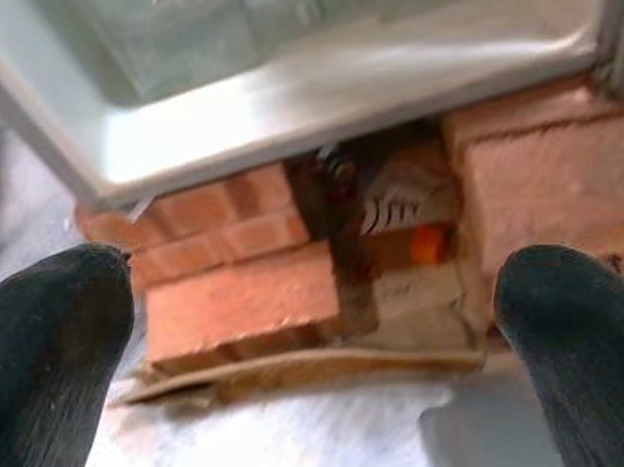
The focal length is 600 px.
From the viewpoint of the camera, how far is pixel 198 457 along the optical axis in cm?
58.7

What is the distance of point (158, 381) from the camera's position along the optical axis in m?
0.598

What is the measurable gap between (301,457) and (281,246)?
0.689ft

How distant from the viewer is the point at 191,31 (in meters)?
0.485

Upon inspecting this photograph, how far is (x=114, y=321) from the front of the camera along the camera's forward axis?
3.71 inches

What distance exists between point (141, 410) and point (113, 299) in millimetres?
588

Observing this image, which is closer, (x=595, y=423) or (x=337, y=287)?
(x=595, y=423)

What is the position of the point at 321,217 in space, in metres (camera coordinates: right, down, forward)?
(0.009, -0.017, 0.672)

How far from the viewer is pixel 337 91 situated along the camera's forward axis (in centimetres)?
48.7

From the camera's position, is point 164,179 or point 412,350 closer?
point 164,179

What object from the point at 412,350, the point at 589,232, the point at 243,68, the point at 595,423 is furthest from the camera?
the point at 412,350

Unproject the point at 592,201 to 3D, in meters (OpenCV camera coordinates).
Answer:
(0.204, -0.023, 0.443)

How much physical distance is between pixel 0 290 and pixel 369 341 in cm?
55.7

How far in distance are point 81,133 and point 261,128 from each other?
0.145 meters

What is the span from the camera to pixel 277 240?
61.1cm

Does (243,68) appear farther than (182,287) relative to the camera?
No

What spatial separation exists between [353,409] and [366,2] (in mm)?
375

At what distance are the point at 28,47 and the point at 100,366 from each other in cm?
40.1

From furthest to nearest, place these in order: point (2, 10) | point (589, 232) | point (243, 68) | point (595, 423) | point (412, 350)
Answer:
point (412, 350), point (243, 68), point (589, 232), point (2, 10), point (595, 423)

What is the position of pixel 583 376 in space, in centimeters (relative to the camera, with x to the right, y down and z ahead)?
(3.7, 2.0, 8.1)

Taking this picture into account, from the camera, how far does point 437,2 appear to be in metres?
0.507

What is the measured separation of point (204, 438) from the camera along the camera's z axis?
1.962 ft

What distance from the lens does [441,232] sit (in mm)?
641
